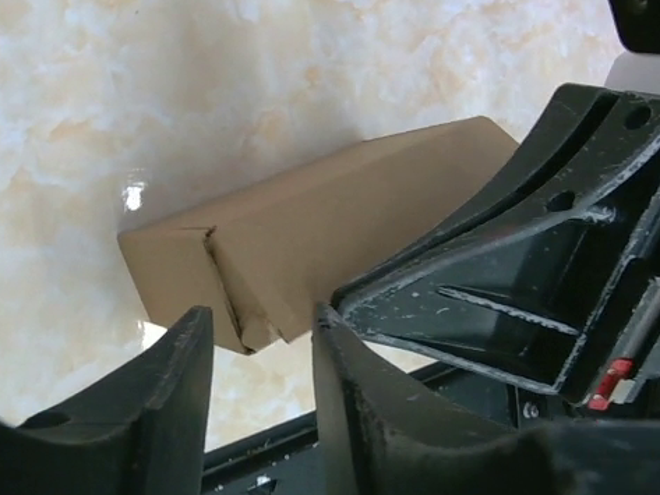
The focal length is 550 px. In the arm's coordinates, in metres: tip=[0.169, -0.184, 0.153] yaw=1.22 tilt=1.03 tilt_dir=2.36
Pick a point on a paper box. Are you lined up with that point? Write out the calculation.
Paper box: at (348, 227)
Going straight down, the gripper lands at: (96, 294)
Error right in the picture ≈ 0.063 m
Error up in the picture ≈ 0.028 m
Picture right, in the arm's axes = (cos(yaw), sin(yaw)) = (cos(1.22), sin(1.22)) = (0.344, 0.939)
Picture up, in the arm's axes = (-sin(yaw), cos(yaw)) = (-0.939, 0.344)
Move = error right · picture right + error up · picture up = 0.063 · (0.344, 0.939) + 0.028 · (-0.939, 0.344) = (-0.005, 0.069) m
New position = tip + move = (0.169, -0.184) + (-0.005, 0.069) = (0.164, -0.115) m
Distance to move = √((-0.005)² + 0.069²) = 0.069 m
Lined up (within 0.02 m)? 0.069 ≥ 0.02, so no
